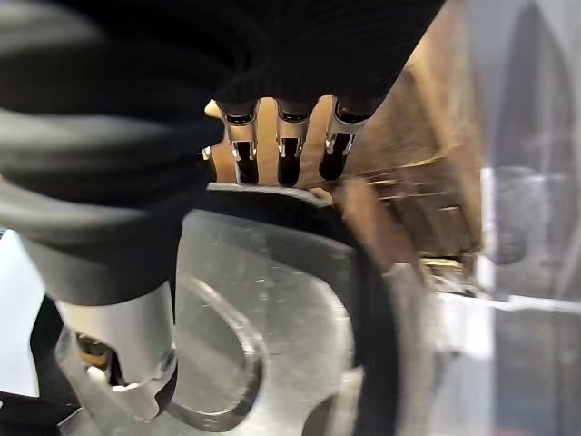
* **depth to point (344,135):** 12cm
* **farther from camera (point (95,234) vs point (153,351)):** Point (153,351)
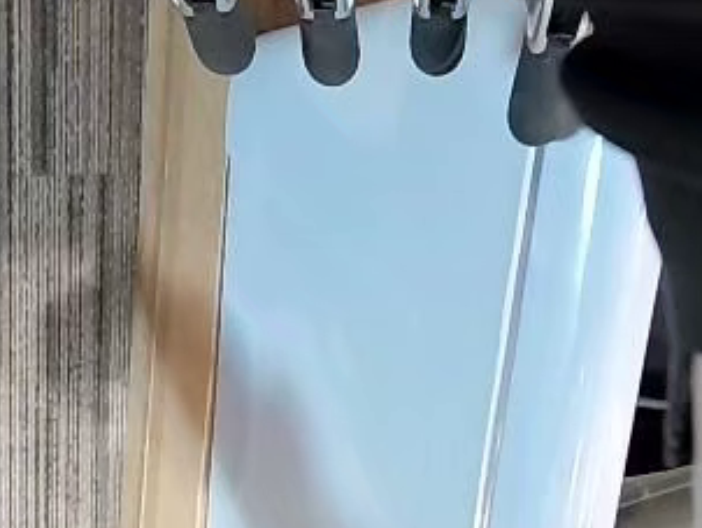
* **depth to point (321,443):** 28cm
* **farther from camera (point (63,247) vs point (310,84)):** Point (63,247)
